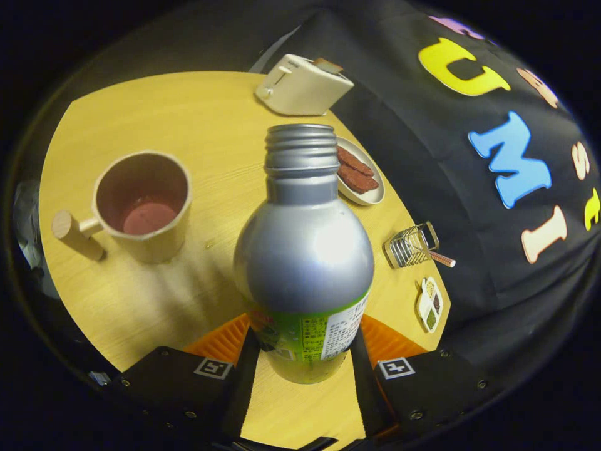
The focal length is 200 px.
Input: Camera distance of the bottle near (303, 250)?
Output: 7.0 cm
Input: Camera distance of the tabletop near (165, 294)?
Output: 18.0 cm
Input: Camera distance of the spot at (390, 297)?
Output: 37.0 cm
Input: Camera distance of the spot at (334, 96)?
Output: 46.3 cm
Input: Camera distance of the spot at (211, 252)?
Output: 23.3 cm
